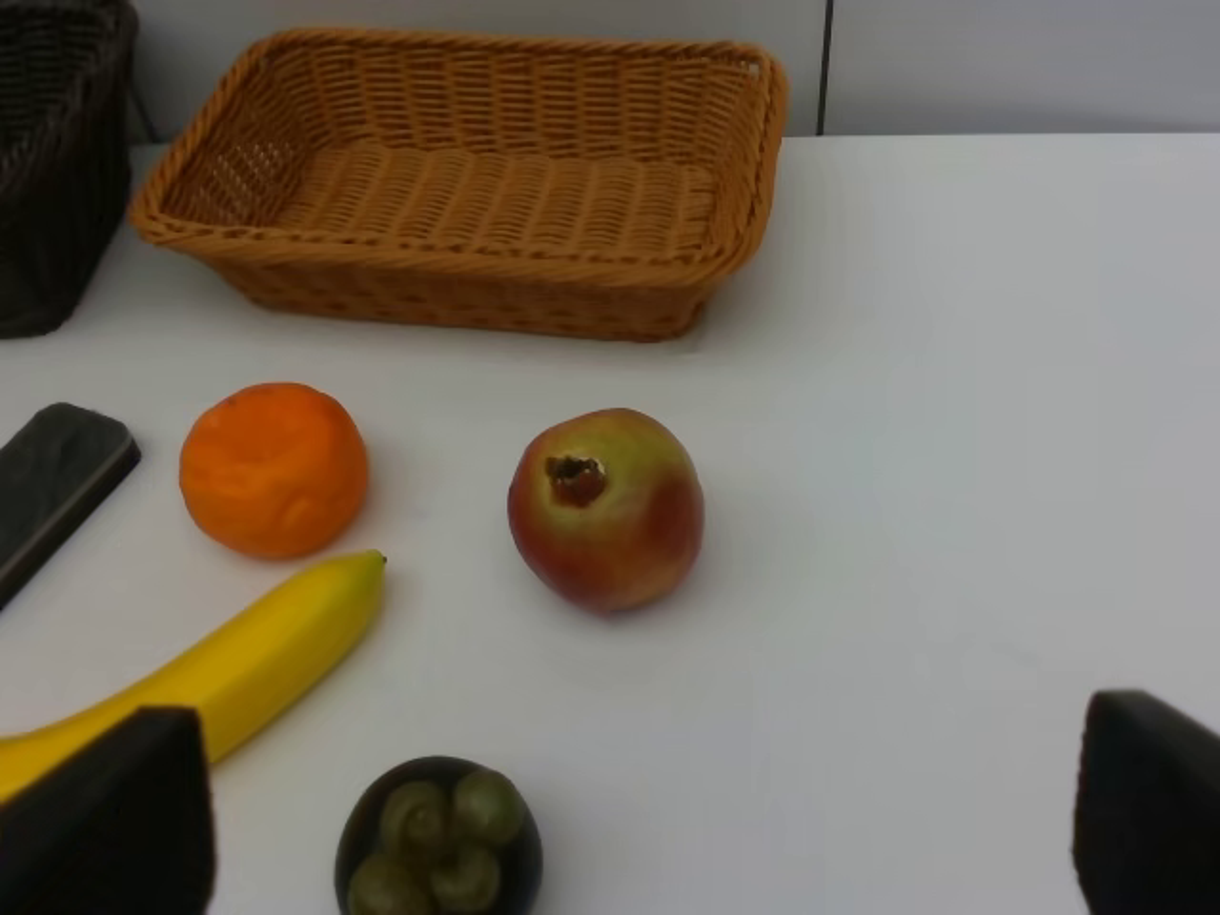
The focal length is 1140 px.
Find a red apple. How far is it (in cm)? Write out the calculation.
Position in the image: (603, 494)
Opposite edges: (575, 418), (638, 606)
Span in pixels = sqrt((638 - 575)**2 + (606 - 418)**2) = 198 px
True span ~ 7.5 cm
Depth = focal length * true span / span in pixels = 1140 * 7.5 / 198 = 43.2 cm
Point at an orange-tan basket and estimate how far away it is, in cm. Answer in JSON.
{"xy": [544, 185], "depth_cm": 64.7}
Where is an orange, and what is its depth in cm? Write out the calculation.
Position in the image: (273, 471)
Opposite edges: (180, 470), (366, 470)
Span in pixels = 366 - 180 = 186 px
True span ~ 7.2 cm
Depth = focal length * true span / span in pixels = 1140 * 7.2 / 186 = 44.1 cm
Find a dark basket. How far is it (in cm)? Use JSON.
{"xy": [65, 52], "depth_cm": 67.4}
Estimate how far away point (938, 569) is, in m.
0.456
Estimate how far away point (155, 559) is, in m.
0.490
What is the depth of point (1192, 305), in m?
0.544
